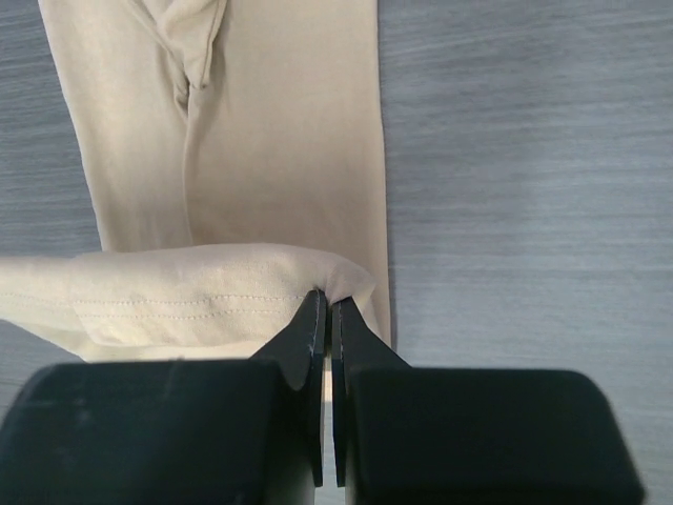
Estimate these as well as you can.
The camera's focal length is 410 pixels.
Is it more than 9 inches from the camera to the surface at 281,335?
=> Nope
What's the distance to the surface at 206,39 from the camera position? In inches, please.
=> 9.1 inches
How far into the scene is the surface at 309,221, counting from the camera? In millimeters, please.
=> 253 millimeters
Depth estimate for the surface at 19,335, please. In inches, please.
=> 13.8 inches
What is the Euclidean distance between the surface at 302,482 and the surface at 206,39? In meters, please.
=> 0.235 meters
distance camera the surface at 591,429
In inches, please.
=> 1.2 inches
